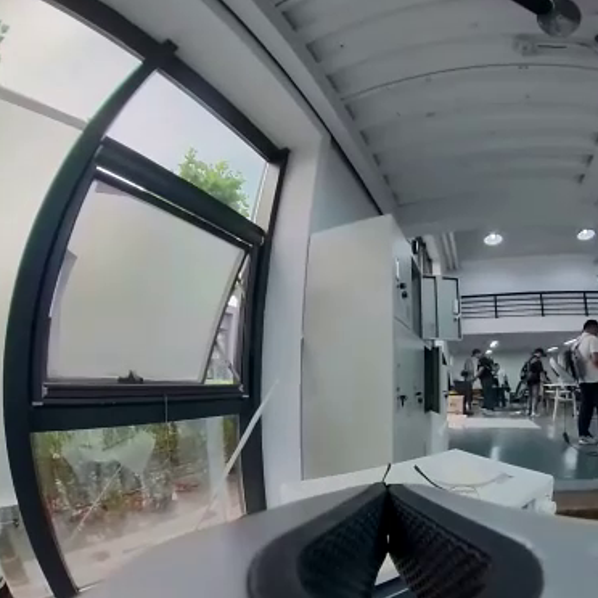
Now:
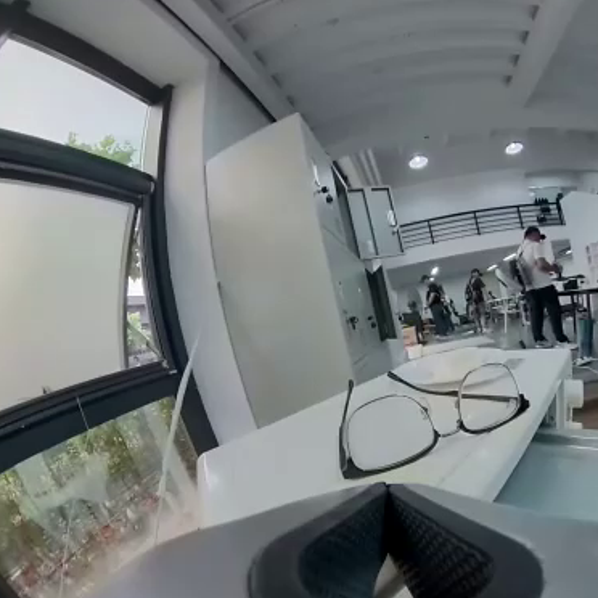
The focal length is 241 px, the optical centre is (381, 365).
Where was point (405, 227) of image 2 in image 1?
[473, 298]
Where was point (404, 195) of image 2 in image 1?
[477, 268]
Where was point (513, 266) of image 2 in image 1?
[568, 356]
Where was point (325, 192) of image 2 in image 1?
[402, 287]
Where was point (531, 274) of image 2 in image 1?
[584, 367]
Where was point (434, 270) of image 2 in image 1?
[493, 344]
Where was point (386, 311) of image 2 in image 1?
[435, 385]
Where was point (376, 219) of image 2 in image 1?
[442, 305]
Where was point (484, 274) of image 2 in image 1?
[544, 355]
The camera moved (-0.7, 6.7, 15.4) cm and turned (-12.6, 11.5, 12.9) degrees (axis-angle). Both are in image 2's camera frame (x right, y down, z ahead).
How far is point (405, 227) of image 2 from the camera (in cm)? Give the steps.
Match in image 1: (473, 298)
Lens distortion: too large to triangulate
Depth by eye ~ 524.1 cm
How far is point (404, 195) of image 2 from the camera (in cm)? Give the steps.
Match in image 1: (477, 268)
Lens distortion: too large to triangulate
Depth by eye ~ 503.4 cm
